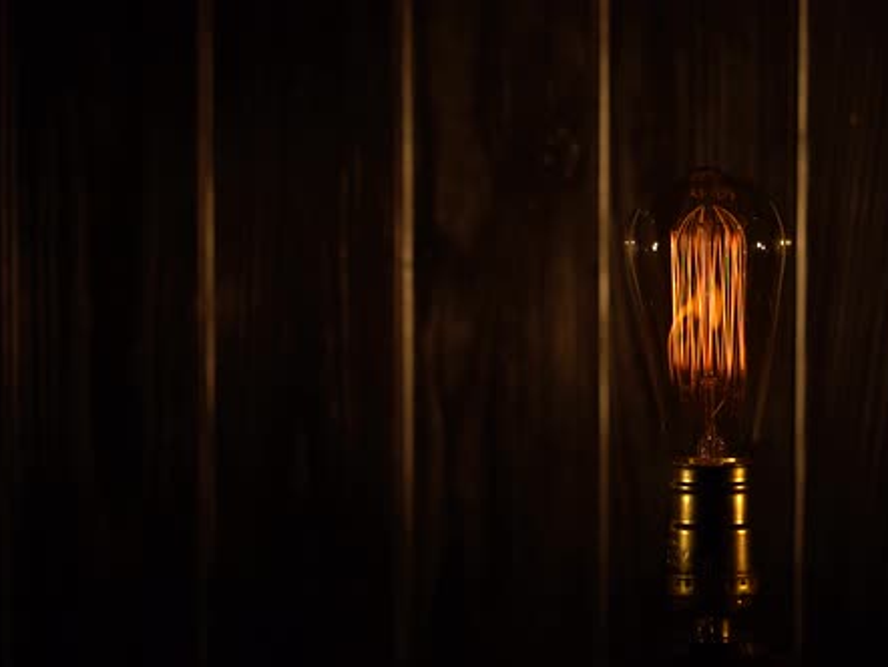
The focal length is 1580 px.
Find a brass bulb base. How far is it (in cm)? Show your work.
Position in the image: (710, 551)
Opposite edges: (710, 459), (712, 643)
Span in the image = sqrt((712 - 710)^2 + (643 - 459)^2) = 184 px
Actual span ≈ 7.0 cm
Depth = focal length * actual span / span in the image = 1580 * 7.0 / 184 = 60.1 cm
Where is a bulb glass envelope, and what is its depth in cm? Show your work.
Position in the image: (708, 308)
Opposite edges: (706, 169), (712, 459)
Span in the image = sqrt((712 - 706)^2 + (459 - 169)^2) = 290 px
Actual span ≈ 11.5 cm
Depth = focal length * actual span / span in the image = 1580 * 11.5 / 290 = 62.7 cm
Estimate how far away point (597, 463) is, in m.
0.697
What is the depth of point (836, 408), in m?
0.691
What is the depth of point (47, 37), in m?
0.700
